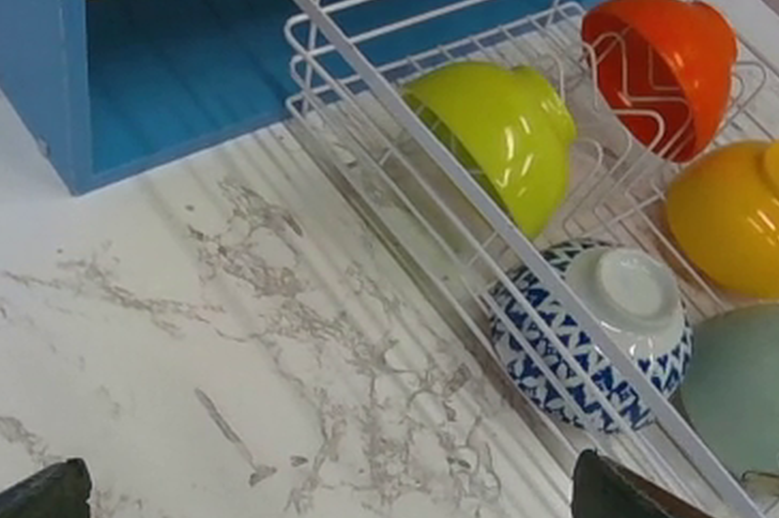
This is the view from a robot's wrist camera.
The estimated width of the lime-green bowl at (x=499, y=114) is 9.1 cm.
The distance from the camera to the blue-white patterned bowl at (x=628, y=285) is 43.2 cm.
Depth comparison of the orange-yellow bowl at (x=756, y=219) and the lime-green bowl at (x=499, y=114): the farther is the orange-yellow bowl.
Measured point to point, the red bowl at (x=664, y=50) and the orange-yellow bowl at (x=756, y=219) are 11.7 cm apart.
